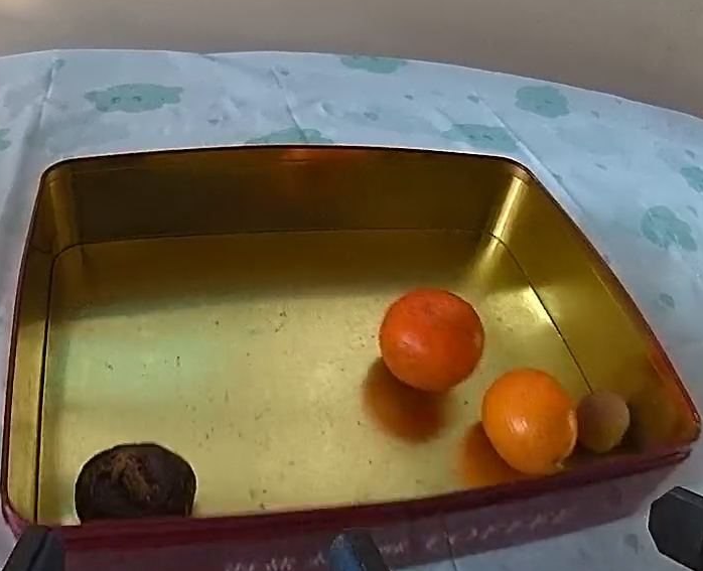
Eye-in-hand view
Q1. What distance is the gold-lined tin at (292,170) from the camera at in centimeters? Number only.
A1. 29

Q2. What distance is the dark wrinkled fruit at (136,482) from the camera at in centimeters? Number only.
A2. 17

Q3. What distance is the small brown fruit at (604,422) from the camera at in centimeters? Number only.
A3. 24

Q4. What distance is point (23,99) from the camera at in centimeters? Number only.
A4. 38

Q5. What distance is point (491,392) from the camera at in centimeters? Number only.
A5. 23

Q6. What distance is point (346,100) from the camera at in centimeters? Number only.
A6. 45

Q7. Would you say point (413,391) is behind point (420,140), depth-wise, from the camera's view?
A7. Nope.

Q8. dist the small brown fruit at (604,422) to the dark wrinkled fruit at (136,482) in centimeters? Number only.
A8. 18

